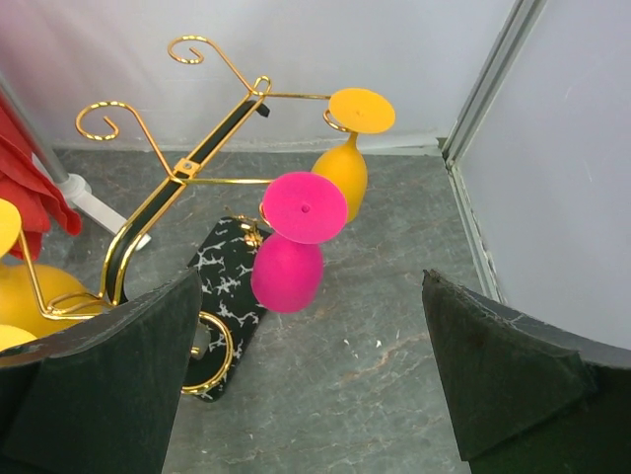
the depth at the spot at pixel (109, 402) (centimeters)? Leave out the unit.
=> 8.3
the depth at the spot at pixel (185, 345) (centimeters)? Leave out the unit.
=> 13.1
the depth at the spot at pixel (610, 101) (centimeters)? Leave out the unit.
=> 43.7
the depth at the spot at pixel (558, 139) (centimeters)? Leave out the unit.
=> 52.0
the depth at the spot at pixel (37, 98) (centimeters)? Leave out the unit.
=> 62.4
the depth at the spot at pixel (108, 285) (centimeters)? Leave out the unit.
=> 31.0
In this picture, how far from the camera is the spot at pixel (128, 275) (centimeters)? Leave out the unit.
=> 59.2
